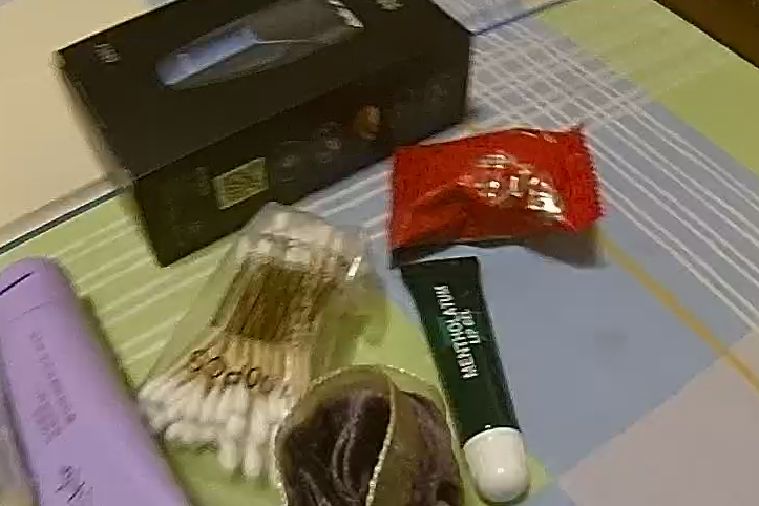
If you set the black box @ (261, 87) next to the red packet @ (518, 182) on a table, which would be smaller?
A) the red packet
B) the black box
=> A)
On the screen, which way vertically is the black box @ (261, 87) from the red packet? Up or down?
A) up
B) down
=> A)
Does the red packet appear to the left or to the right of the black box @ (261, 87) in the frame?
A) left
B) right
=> B)
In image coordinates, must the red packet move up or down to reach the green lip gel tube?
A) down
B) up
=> A)
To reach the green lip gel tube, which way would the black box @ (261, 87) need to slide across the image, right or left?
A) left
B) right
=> B)
